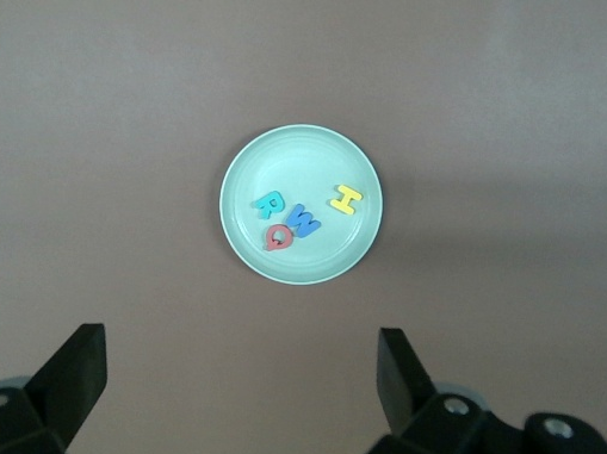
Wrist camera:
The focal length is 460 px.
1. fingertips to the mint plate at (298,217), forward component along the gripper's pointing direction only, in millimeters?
424
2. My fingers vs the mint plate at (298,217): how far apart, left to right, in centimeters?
right by 4
